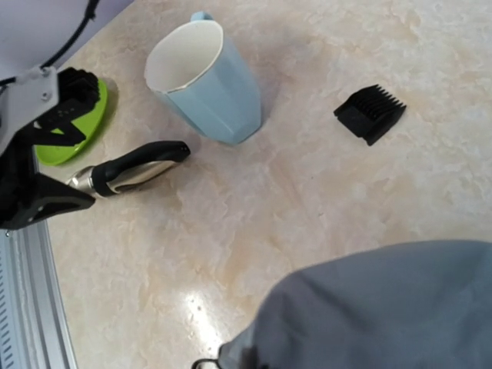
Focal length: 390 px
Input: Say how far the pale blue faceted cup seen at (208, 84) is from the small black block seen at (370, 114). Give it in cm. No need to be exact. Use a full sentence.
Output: A string stretched from the pale blue faceted cup seen at (208, 84) to the small black block seen at (370, 114) would measure 14 cm.
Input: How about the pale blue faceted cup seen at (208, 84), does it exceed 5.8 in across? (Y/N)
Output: N
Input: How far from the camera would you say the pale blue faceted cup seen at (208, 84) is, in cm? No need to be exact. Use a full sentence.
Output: From the viewpoint of this photo, the pale blue faceted cup seen at (208, 84) is 31 cm away.
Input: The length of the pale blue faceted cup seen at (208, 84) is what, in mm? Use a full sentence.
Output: The estimate for the length of the pale blue faceted cup seen at (208, 84) is 127 mm.
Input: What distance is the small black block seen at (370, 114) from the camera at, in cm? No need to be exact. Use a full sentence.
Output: The distance from the camera to the small black block seen at (370, 114) is 34 cm.
